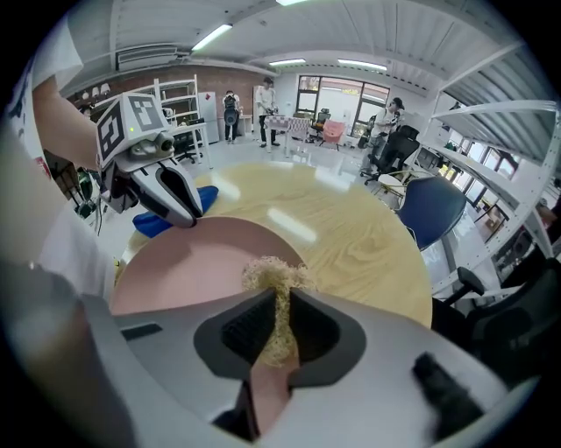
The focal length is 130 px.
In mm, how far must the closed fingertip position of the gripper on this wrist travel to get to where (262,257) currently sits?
67

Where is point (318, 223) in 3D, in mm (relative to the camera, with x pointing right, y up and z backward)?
(65, 0, -235)

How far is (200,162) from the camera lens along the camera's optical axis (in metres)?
2.388

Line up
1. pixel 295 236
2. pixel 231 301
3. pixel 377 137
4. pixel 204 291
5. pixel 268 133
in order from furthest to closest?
pixel 268 133, pixel 377 137, pixel 295 236, pixel 204 291, pixel 231 301

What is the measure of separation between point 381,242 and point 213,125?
4.885 metres

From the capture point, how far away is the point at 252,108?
161.94 inches

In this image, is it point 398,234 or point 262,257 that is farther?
point 398,234

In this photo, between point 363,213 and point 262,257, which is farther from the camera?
point 363,213

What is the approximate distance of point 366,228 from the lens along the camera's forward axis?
9.24 inches

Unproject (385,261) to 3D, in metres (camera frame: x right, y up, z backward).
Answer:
(0.173, -0.063, -0.186)

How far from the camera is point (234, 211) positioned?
243 mm

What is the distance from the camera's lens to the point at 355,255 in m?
0.191

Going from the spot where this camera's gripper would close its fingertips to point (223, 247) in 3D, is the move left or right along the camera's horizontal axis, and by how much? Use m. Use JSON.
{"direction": "left", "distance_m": 0.077}

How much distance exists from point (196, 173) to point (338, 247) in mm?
2620

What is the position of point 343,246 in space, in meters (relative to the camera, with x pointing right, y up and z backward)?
(0.099, -0.037, -0.203)

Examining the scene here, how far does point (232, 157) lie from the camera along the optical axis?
265.7 centimetres

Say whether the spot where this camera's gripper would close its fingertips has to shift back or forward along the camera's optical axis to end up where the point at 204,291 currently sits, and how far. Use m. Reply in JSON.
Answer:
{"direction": "forward", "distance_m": 0.033}

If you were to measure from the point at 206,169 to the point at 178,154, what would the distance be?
3.933ft

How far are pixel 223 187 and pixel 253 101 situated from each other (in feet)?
19.407

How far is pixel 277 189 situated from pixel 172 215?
0.727 feet

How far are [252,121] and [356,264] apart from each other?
19.551 feet

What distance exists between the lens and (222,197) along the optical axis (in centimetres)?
27.3

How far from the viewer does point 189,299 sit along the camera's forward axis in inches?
5.08

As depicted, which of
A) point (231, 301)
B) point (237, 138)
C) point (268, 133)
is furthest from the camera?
point (237, 138)

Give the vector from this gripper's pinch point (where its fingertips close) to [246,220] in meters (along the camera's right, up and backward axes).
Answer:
(-0.040, 0.057, -0.063)

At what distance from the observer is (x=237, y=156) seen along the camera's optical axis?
2.704m

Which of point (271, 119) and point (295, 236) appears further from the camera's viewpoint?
point (271, 119)
